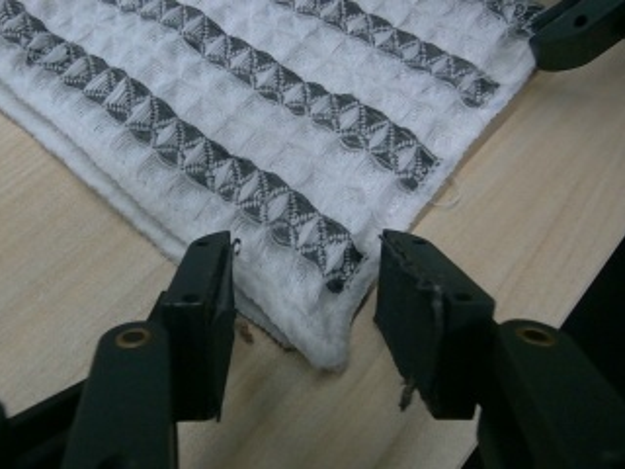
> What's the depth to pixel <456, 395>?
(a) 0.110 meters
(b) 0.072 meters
(b)
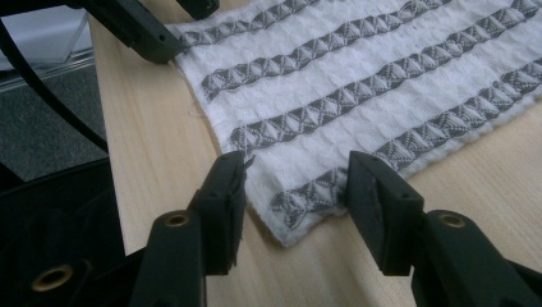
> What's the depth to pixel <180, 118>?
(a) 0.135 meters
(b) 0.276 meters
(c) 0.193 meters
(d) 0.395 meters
(a)
